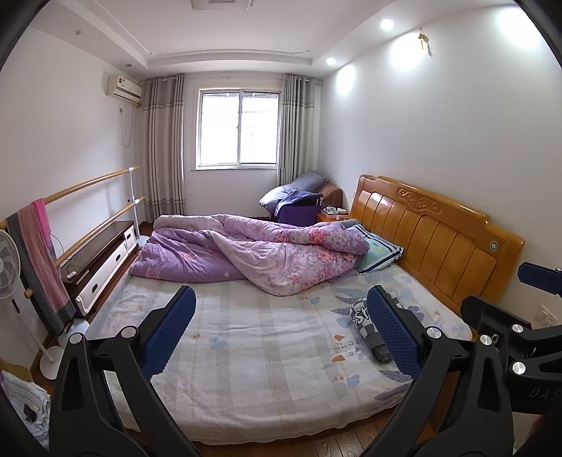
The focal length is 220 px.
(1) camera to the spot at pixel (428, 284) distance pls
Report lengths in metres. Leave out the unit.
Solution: 1.19
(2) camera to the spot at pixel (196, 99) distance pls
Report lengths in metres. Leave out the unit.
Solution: 3.03
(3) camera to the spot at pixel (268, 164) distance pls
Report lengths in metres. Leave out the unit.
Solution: 3.64
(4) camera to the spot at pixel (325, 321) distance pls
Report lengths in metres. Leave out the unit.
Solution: 1.03
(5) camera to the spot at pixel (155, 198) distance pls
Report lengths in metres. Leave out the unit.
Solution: 3.28
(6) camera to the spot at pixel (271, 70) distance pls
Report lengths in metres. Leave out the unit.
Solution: 2.90
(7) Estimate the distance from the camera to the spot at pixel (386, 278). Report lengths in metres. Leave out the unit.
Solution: 1.37
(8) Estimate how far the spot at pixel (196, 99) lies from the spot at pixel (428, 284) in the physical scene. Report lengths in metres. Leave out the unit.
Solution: 4.01
